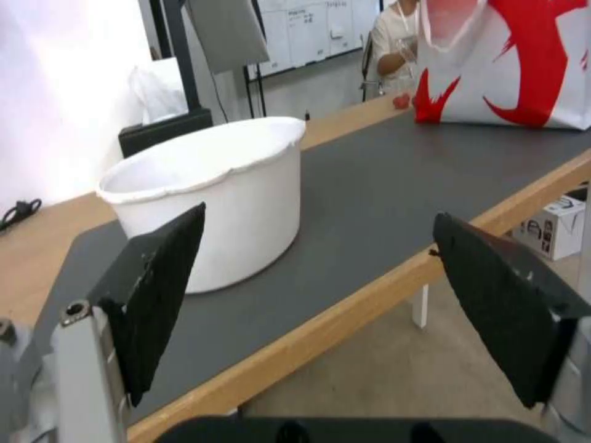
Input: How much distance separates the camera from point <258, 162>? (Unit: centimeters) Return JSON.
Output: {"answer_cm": 25.6}
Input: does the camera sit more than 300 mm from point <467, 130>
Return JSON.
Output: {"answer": true}
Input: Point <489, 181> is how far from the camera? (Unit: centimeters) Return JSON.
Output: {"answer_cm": 37.3}
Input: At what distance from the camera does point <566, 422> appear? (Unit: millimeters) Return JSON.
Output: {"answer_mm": 70}
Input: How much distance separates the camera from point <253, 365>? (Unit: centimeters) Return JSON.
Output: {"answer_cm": 22.7}
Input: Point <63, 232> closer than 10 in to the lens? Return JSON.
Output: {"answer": false}
